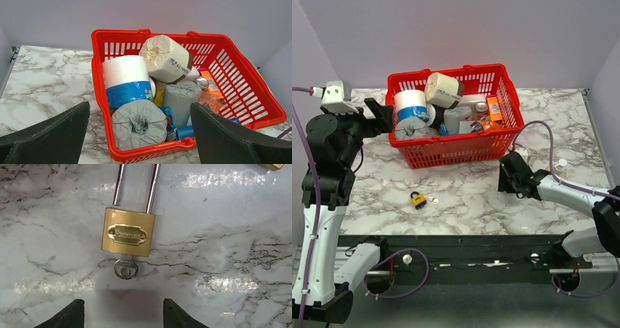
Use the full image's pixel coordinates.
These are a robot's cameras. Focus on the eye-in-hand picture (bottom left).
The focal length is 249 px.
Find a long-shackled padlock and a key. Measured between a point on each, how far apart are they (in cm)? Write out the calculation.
Long-shackled padlock: at (129, 233), depth ≈ 14.7 cm
Key: at (126, 269), depth ≈ 16.4 cm
Difference across the image ≈ 2.2 cm
Depth difference = 16.4 − 14.7 = 1.7 cm
Straight-line distance = √(difference across the image² + depth difference²) = √(2.2² + 1.7²) = 2.8 cm
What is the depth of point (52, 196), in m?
0.16
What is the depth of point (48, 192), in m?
0.16
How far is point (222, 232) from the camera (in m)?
0.15
